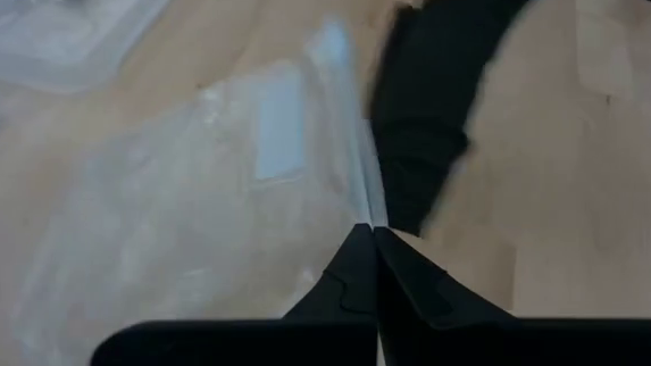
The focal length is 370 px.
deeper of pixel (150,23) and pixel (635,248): pixel (150,23)
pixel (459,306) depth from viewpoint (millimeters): 61
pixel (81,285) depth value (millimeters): 200
